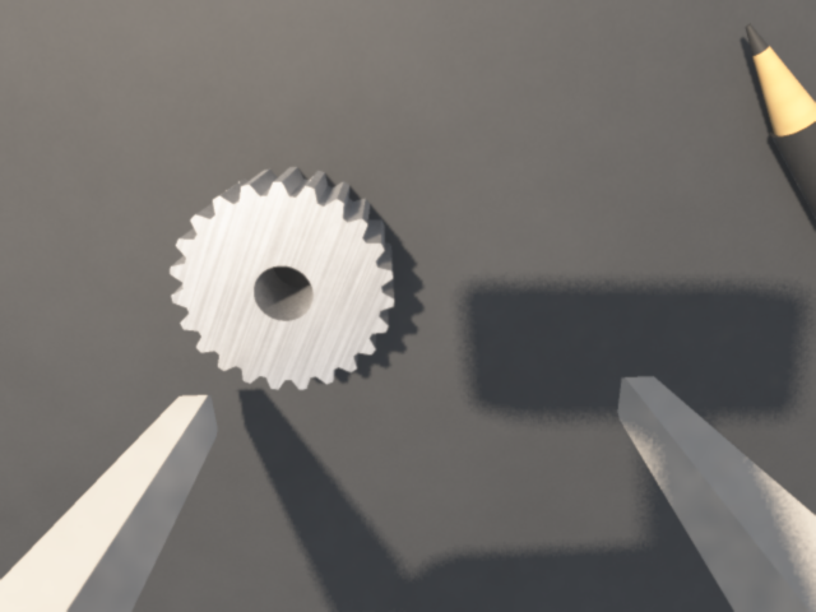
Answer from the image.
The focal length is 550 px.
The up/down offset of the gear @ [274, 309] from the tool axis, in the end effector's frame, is 21 mm up.
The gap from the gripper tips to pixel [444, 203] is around 46 mm.
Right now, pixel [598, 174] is 66 mm from the gripper tips.
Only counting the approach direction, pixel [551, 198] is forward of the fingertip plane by 22 mm.
